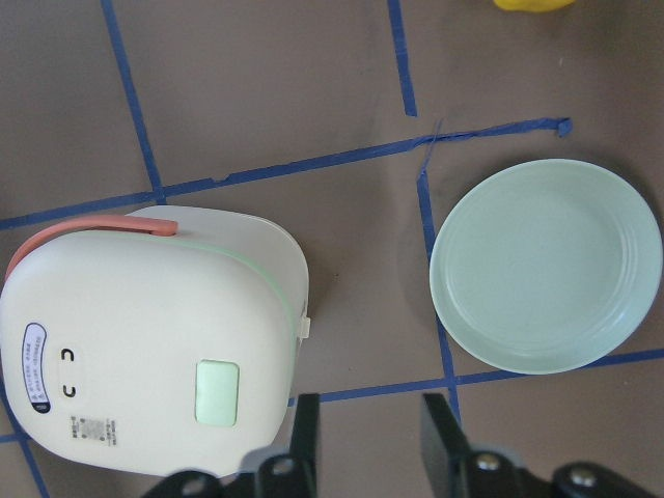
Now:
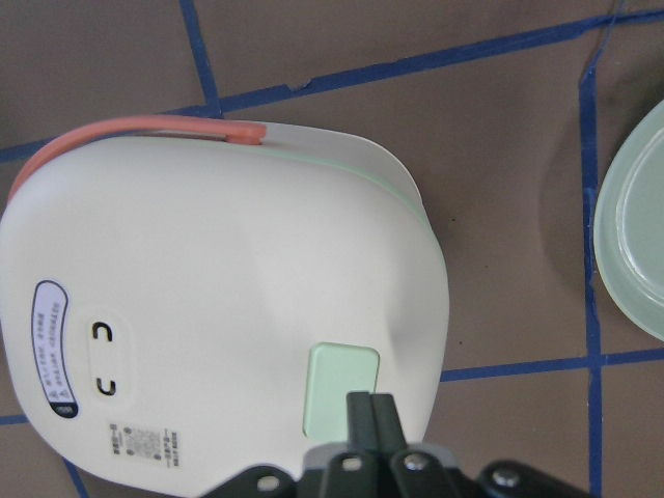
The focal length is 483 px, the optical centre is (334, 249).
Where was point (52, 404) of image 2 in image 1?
[33, 403]
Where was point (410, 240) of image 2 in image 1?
[257, 296]
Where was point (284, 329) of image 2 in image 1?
[180, 351]
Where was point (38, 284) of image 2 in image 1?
[28, 325]
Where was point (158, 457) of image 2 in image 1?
[102, 438]
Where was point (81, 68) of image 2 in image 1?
[59, 164]
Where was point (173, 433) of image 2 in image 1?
[112, 421]
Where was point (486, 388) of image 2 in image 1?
[371, 404]
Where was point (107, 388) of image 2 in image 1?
[70, 392]
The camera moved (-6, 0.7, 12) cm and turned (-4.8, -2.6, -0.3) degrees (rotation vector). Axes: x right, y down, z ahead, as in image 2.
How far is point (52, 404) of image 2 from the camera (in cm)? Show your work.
Same point in image 1: (33, 403)
Lens distortion: small
With the camera's turn undone = (33, 403) rotated by (4.8, 2.6, 0.3) degrees = (68, 355)
Shift in y = 355 - 404 = -49 px
Pixels from centre = 355 - 249 = 106 px
Depth = (focal length × move down - pixels from centre × move ahead) / shift = (483 × 0.7 - 106 × 12) / (-49) = (338.1 - 1272) / (-49) = -933.9 / (-49) = 19.1 cm
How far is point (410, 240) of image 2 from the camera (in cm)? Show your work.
Same point in image 1: (257, 296)
Lens distortion: small
With the camera's turn undone = (257, 296) rotated by (4.8, 2.6, 0.3) degrees = (280, 255)
Shift in x = 280 - 410 = -130 px
Pixels from centre = 280 - 334 = -54 px
Depth = (focal length × move right - pixels from centre × move ahead) / shift = (483 × (-6) - (-54) × 12) / (-130) = (-2898 - (-648)) / (-130) = -2250 / (-130) = 17.3 cm
